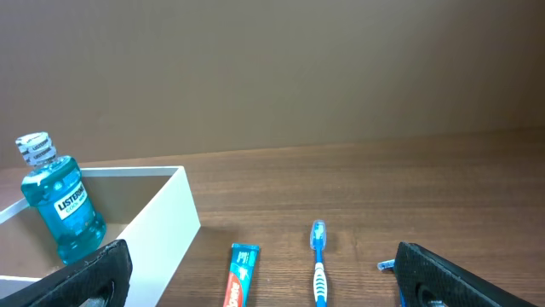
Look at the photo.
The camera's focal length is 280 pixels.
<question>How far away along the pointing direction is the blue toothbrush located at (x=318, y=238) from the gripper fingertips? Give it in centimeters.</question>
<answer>18.8</answer>
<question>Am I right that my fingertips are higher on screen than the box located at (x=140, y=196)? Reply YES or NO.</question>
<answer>NO</answer>
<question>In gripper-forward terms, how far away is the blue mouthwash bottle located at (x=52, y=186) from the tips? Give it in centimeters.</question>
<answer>19.9</answer>
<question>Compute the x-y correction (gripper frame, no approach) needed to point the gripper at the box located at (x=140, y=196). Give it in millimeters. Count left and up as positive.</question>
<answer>+183, -145</answer>
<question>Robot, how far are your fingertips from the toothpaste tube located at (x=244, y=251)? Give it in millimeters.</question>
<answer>258</answer>
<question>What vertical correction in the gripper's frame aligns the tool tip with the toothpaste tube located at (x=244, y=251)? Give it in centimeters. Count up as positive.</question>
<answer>-17.8</answer>
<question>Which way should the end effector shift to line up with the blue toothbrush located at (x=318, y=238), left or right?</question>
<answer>right</answer>
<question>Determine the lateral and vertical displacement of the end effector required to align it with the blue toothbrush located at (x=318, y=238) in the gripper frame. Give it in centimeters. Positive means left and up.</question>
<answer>-5.8, -16.0</answer>
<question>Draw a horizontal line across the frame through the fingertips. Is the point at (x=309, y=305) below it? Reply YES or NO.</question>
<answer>YES</answer>
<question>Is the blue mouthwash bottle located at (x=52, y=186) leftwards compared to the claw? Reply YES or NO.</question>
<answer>YES</answer>
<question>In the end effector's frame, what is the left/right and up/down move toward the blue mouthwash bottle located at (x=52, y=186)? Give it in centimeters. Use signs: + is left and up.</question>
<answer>+25.4, -9.6</answer>
